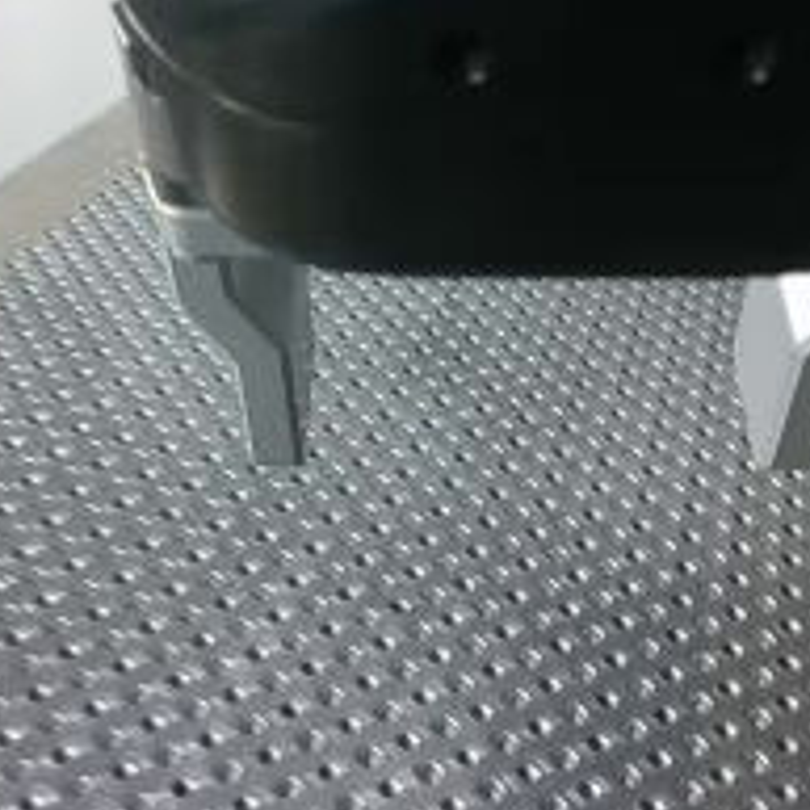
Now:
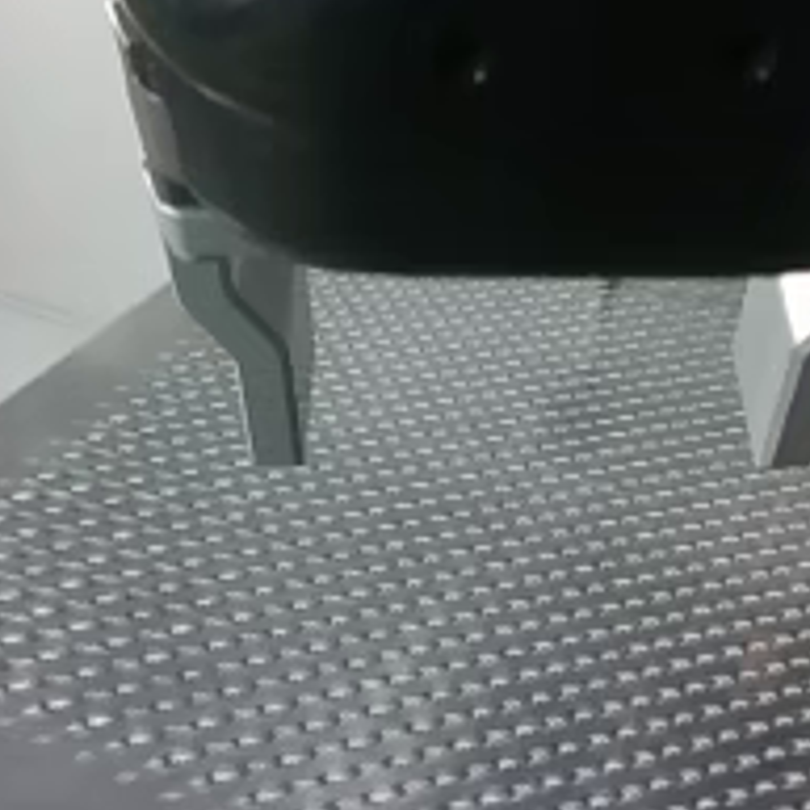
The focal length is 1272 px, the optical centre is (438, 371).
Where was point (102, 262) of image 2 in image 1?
out of view
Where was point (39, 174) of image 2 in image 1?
out of view
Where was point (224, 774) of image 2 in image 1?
[43, 792]
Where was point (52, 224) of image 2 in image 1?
out of view
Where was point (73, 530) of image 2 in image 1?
out of view
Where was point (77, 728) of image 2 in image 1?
out of view
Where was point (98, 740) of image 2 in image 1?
out of view
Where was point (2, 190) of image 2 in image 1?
out of view
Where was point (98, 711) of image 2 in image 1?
out of view
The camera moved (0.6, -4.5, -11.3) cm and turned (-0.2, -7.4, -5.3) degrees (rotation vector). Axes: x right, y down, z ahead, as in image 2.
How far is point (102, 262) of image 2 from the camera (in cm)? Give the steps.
In image 1: out of view, so can't triangulate
Depth: about 194.9 cm
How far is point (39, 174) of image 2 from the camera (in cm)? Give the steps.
In image 1: out of view, so can't triangulate
Depth: about 190.7 cm
